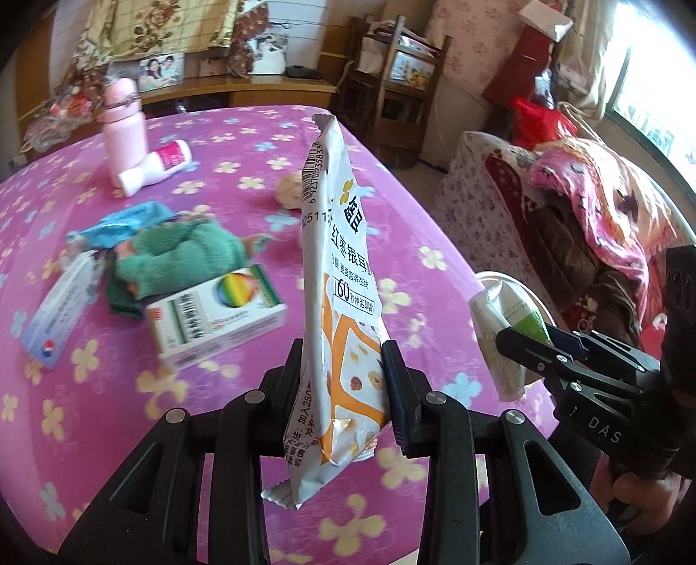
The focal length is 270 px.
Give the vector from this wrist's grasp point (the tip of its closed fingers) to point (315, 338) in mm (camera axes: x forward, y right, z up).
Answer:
(-56, -8, 19)

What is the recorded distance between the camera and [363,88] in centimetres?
117.6

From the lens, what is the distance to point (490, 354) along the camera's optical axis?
0.157 meters

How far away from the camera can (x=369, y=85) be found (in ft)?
3.679

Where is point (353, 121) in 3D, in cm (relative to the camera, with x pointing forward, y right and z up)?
(141.2, 5.4, 98.7)

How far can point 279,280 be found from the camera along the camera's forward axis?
0.808 ft

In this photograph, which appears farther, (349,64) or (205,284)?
(349,64)

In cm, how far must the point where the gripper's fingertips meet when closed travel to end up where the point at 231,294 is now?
11.0

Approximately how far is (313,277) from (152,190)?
362 millimetres

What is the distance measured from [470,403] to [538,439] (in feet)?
0.580

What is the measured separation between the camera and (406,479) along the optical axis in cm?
15.6

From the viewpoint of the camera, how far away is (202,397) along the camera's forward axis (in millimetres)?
164

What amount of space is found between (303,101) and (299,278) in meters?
1.342

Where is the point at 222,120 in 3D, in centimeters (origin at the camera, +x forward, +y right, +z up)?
(48.6, -28.2, 37.8)

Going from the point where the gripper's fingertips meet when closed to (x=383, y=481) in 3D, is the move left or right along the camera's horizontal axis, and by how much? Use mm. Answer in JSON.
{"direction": "right", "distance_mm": 28}

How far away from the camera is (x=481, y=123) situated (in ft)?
4.285

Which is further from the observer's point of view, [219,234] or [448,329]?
[448,329]

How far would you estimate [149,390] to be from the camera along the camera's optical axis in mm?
152

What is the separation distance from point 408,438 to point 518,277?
834 millimetres

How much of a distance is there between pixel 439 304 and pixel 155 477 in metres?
0.276

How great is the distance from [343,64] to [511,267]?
5.024 feet

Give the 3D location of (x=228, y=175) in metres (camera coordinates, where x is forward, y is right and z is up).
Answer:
(0.342, -0.170, 0.159)

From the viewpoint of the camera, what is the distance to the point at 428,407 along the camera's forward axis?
7.3cm

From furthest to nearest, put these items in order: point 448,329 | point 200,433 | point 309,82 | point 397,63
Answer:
point 309,82, point 397,63, point 448,329, point 200,433

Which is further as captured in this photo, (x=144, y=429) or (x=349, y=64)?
(x=349, y=64)

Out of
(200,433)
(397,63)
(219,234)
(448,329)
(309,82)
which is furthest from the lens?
(309,82)

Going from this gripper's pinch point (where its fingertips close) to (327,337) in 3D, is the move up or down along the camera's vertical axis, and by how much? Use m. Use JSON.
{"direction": "up", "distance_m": 0.019}
